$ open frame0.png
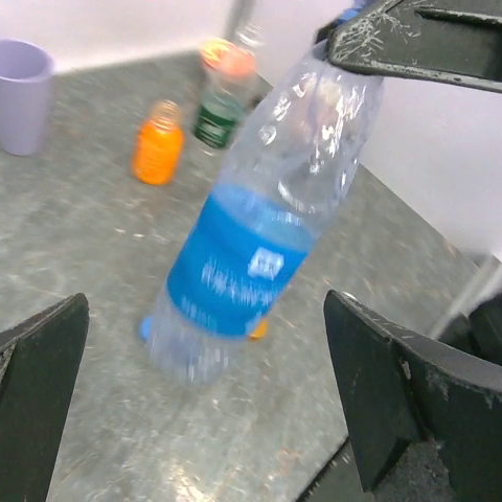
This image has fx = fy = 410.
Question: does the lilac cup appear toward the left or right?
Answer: left

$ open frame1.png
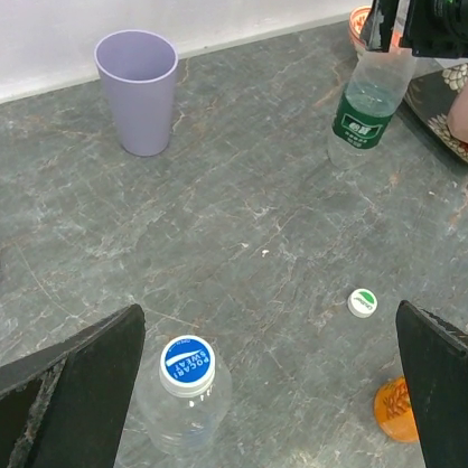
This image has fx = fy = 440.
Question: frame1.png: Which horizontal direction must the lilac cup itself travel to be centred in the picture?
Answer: right

